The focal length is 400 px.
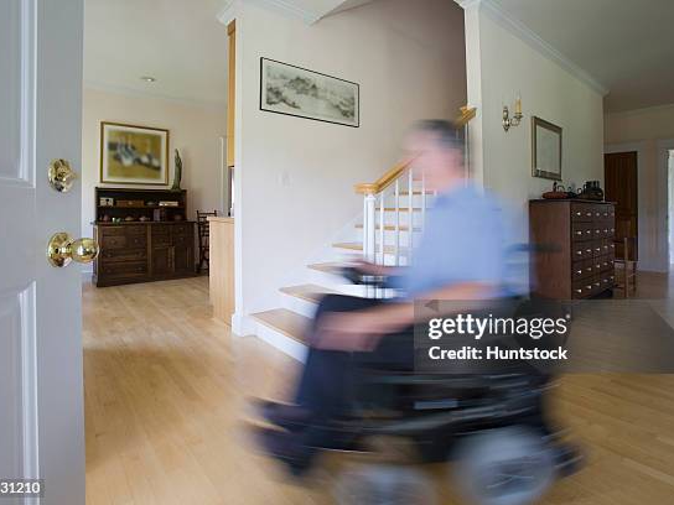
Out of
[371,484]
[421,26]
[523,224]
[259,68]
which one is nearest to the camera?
[371,484]

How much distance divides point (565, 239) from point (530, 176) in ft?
2.49

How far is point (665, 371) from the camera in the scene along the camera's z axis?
93.8 inches

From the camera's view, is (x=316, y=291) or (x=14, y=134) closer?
(x=14, y=134)

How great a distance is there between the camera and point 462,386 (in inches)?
43.9

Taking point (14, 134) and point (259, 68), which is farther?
point (259, 68)

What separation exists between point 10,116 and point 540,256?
4.05 meters

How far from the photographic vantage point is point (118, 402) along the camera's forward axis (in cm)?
208

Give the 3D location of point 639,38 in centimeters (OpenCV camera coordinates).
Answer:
(322, -227, 416)

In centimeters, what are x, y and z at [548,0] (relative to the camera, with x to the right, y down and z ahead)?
(181, -216, 338)

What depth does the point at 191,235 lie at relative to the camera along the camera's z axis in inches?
250

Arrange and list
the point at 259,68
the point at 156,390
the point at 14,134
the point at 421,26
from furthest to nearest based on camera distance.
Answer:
1. the point at 421,26
2. the point at 259,68
3. the point at 156,390
4. the point at 14,134

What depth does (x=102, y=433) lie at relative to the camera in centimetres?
177

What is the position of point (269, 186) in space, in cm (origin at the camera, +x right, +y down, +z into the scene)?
(-57, -56, 337)

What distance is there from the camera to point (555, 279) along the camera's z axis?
3.69 m

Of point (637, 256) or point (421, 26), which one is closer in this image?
point (421, 26)

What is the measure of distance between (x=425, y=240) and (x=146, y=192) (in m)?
5.98

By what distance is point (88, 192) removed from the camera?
5788 millimetres

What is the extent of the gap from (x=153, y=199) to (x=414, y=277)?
6032 mm

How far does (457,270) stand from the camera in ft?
4.04

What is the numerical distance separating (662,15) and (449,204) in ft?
13.6

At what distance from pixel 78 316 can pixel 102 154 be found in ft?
19.6

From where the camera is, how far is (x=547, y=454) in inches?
45.2
